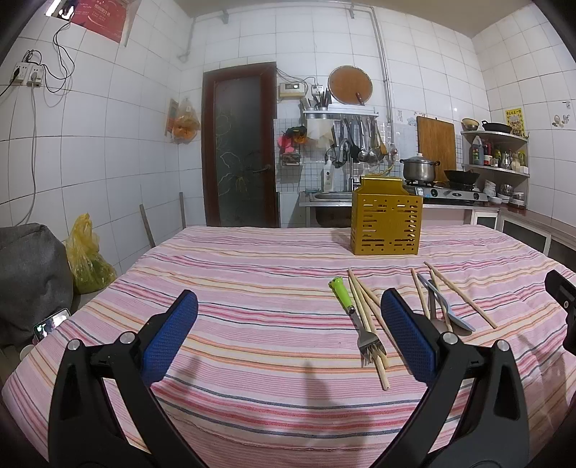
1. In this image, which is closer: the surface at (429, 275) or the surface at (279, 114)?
the surface at (429, 275)
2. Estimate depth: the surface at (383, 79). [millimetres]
roughly 1445 mm
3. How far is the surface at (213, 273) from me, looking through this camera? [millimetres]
roughly 370 mm
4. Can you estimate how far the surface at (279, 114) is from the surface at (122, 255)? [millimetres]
roughly 1511 mm
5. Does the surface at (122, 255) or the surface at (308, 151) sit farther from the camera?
the surface at (308, 151)
